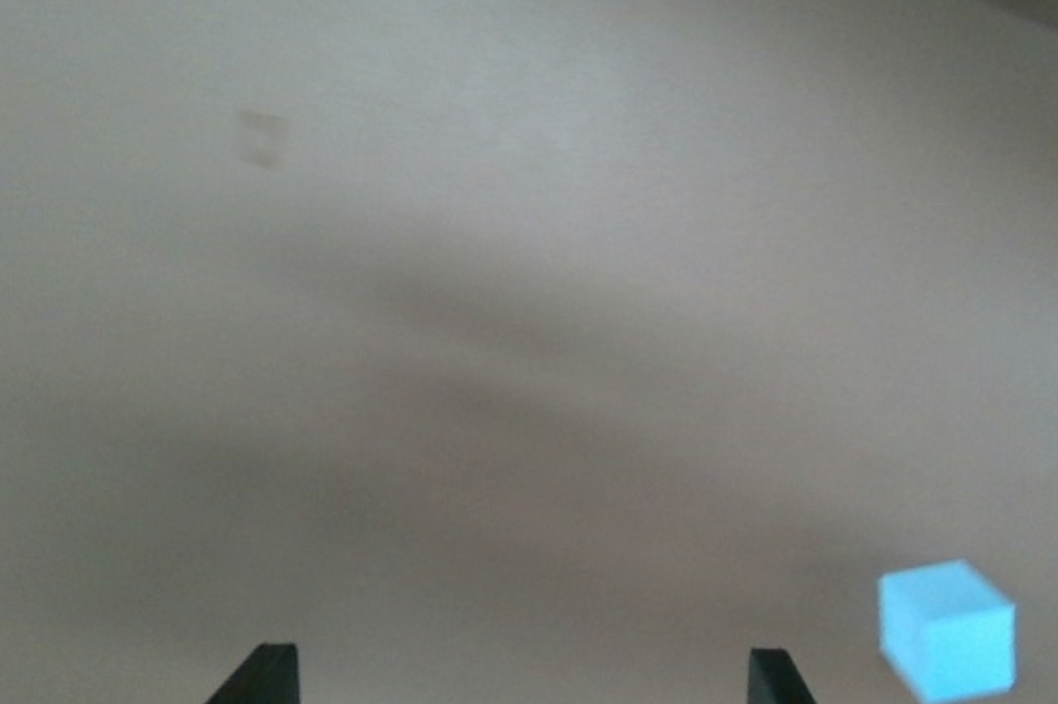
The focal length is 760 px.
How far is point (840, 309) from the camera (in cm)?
47.8
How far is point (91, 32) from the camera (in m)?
0.400
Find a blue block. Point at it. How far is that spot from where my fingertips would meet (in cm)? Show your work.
Where the fingertips would meet: at (526, 662), depth ≈ 16.4 cm
Blue block: at (946, 622), depth ≈ 48.5 cm
Ahead = object depth - fingertip depth = 48.5 - 16.4 = 32.1 cm
Right of the fingertips ≈ 24.9 cm
Down from the fingertips ≈ 9.7 cm
Straight-line distance = √(ahead² + right² + down²) = √(32.1² + 24.9² + 9.7²) = 41.8 cm
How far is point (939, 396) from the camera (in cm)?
50.0
